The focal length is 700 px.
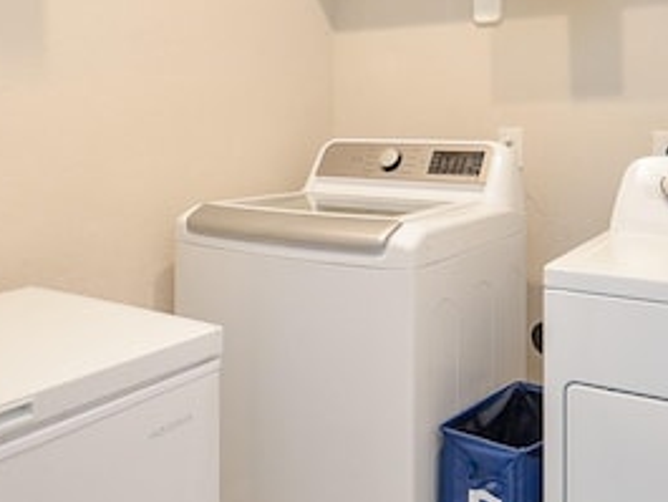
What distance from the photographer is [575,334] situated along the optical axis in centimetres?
112

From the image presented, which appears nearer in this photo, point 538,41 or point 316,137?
point 538,41

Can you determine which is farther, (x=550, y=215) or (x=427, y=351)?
(x=550, y=215)

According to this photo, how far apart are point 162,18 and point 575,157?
3.69 feet

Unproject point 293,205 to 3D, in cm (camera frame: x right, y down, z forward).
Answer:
(-10, -12, 173)

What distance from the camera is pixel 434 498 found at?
1430 millimetres

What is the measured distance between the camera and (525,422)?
1.61m

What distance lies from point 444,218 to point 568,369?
1.36 ft

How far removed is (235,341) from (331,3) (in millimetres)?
1211

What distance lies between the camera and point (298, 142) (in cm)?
212

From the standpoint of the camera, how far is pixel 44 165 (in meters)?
1.45

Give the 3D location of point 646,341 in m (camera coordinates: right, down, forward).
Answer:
(0.47, 0.13, 1.06)

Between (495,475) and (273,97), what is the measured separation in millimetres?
1181

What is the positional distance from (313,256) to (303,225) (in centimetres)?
6

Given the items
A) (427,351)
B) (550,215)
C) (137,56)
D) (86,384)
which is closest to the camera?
(86,384)

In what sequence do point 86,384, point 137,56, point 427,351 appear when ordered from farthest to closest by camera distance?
point 137,56
point 427,351
point 86,384

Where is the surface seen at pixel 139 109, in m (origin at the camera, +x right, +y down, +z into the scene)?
(-0.45, -0.34, 1.62)

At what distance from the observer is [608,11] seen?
1.74 m

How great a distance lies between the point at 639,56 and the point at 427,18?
24.9 inches

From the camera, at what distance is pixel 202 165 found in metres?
1.80

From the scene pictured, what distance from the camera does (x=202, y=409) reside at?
108 centimetres

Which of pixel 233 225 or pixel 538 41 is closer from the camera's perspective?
pixel 233 225

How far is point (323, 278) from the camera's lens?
4.50ft
